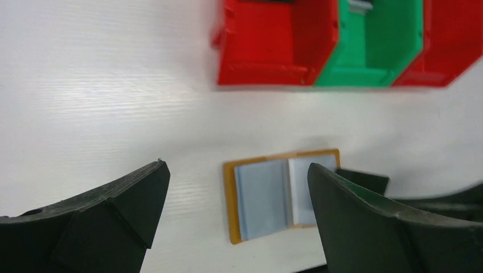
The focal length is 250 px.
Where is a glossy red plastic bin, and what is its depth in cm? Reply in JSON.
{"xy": [275, 38], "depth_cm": 31.1}
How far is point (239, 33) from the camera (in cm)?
29.5
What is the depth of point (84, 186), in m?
0.25
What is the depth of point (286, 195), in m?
0.32
